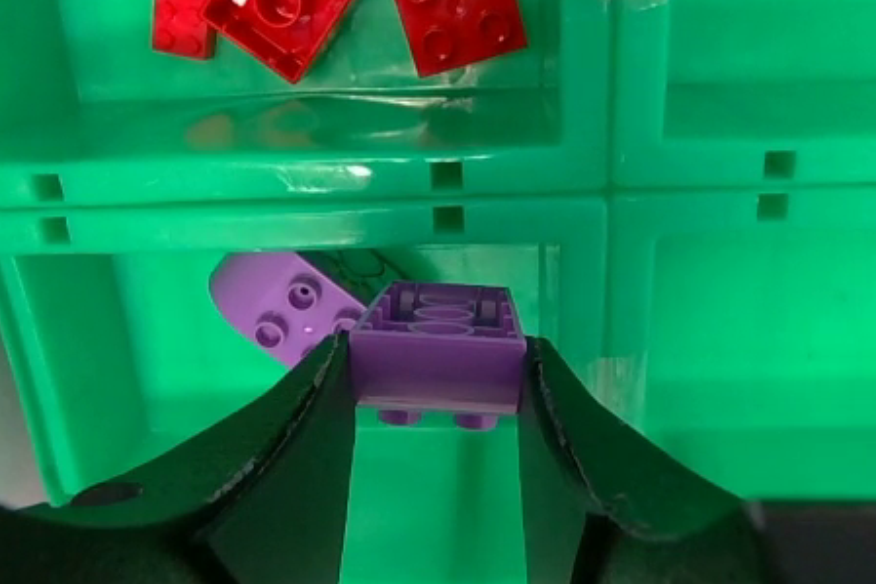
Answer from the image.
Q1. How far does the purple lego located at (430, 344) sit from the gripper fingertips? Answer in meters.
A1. 0.014 m

